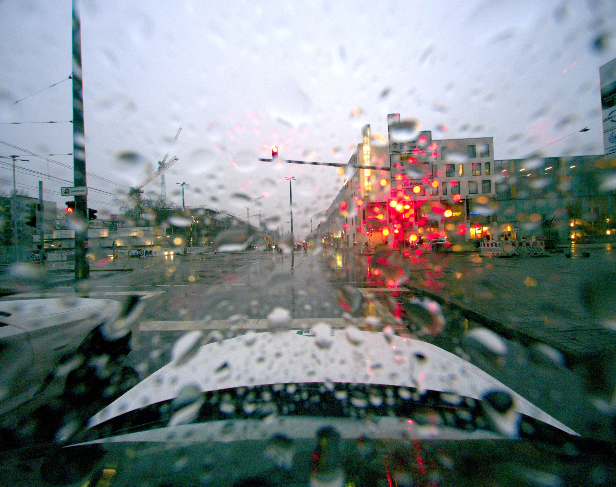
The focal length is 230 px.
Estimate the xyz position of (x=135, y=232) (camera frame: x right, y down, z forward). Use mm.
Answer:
(-51671, -2670, 67266)

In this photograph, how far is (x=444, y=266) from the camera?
11.7 m

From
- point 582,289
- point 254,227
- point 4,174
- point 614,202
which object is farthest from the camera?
point 614,202

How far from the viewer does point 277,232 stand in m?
40.4

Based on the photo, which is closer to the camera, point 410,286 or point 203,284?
point 410,286

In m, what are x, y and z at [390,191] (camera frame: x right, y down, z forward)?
(3.87, -2.48, 11.46)

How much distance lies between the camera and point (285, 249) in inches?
1818

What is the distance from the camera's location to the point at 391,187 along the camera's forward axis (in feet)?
36.8

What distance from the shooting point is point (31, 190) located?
32.4ft

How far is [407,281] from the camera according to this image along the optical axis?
8684 mm

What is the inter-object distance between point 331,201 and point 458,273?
48.7m

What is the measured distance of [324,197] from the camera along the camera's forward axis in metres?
56.8

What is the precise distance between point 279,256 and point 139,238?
52.1 metres

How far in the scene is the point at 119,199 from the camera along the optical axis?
460 inches

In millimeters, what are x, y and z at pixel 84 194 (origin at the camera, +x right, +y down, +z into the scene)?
(-10626, -2169, 10746)

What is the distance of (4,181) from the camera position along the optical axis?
30.6 ft

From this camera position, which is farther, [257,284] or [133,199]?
[133,199]

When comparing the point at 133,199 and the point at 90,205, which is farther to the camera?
the point at 133,199

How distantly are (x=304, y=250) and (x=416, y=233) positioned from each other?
22.6 metres

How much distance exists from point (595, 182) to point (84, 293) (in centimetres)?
7660

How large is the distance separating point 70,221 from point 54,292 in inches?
467

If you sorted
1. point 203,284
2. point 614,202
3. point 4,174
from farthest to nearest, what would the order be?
point 614,202 > point 4,174 > point 203,284

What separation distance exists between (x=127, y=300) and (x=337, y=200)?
182ft
